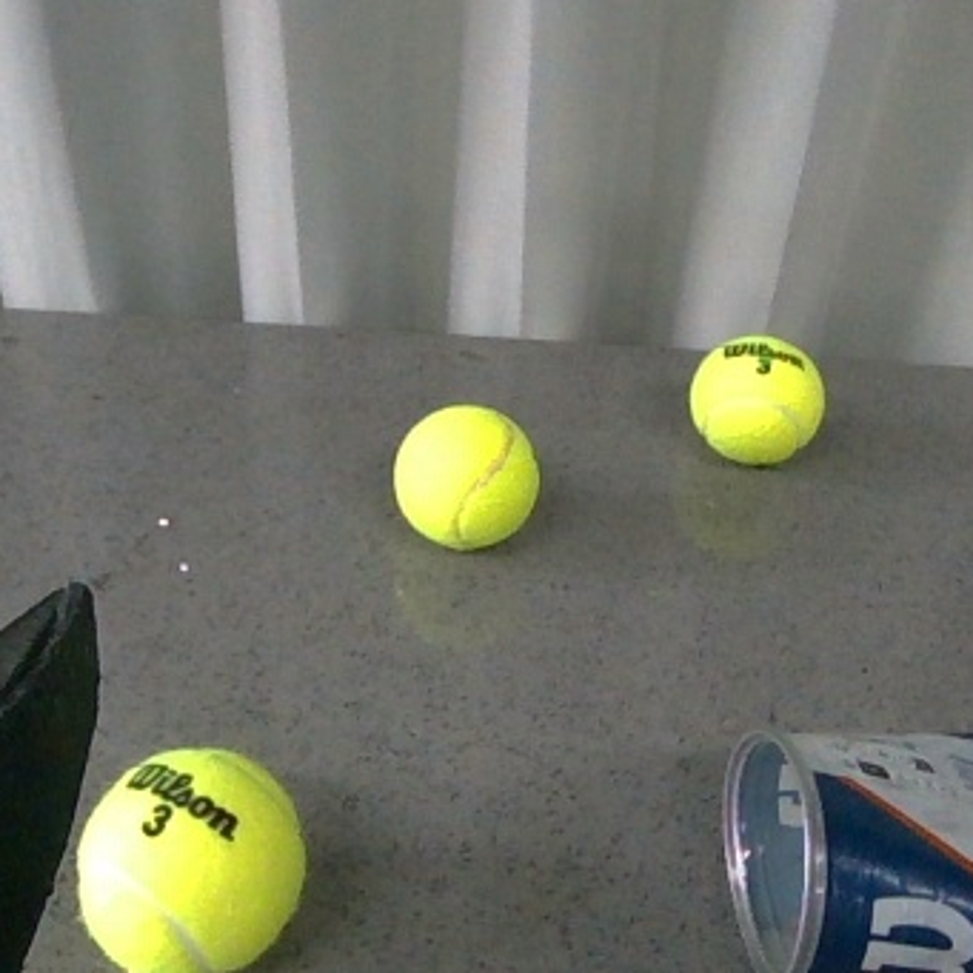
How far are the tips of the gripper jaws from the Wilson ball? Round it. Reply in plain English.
26 cm from the fingertips.

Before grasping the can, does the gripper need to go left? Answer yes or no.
no

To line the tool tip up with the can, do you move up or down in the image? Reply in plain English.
That's a move down.

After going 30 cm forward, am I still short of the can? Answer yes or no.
no

